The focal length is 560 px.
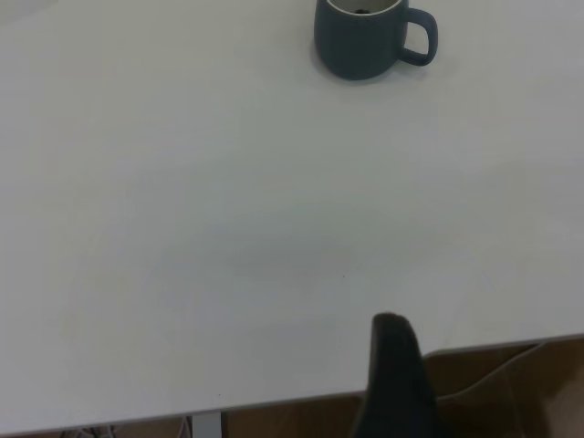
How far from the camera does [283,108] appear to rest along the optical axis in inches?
22.40

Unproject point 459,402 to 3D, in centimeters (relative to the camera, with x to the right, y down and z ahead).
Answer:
(35.4, 39.0, 123.8)

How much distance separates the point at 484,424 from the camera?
1215mm

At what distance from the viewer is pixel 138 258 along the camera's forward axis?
19.95 inches

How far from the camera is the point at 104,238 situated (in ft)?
1.695

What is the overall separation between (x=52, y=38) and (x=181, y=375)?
40.8cm

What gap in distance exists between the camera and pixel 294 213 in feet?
1.701

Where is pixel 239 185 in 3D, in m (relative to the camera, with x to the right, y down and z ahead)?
(-0.056, -0.038, 0.534)

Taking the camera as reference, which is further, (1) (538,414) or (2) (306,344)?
(1) (538,414)

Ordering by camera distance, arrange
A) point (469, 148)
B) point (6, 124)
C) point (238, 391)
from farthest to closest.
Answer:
1. point (6, 124)
2. point (469, 148)
3. point (238, 391)

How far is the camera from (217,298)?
487 mm

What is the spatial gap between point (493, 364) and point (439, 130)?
34.40 inches

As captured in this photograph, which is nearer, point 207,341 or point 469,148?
point 207,341

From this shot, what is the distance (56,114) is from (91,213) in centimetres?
12.6

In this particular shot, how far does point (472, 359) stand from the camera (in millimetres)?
1271

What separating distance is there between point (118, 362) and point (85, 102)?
10.91 inches

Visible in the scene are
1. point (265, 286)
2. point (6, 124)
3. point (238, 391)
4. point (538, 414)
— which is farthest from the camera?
point (538, 414)

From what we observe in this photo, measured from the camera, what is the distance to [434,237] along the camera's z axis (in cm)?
50.2

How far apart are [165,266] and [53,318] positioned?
0.103m

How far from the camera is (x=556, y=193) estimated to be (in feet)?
1.687

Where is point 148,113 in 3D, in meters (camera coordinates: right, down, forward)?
(-0.153, -0.115, 0.574)

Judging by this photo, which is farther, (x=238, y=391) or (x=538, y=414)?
(x=538, y=414)

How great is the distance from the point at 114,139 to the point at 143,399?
25.8 centimetres
